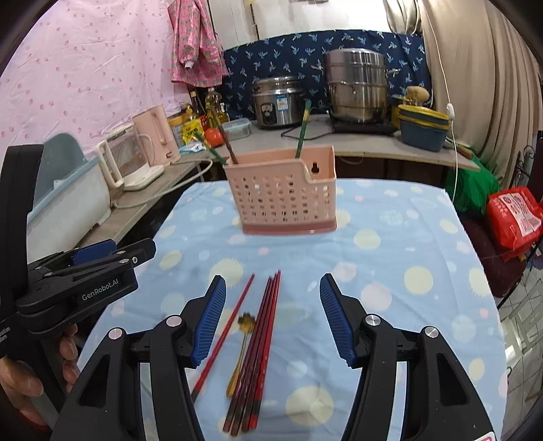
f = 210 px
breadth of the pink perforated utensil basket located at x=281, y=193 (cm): 18.0
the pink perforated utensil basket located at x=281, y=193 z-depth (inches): 13.8
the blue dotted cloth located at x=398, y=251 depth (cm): 31.4
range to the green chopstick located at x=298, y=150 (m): 0.351
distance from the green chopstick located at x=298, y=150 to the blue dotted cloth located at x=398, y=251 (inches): 9.8
